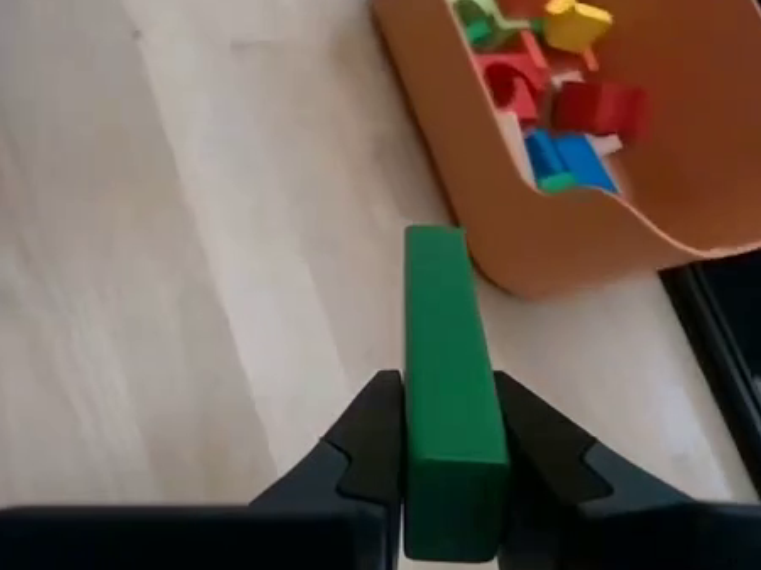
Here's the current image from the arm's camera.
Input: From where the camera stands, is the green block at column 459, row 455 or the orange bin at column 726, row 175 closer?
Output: green block
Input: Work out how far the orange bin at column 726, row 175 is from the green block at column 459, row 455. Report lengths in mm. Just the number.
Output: 343
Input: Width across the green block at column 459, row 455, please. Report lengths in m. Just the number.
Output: 0.014
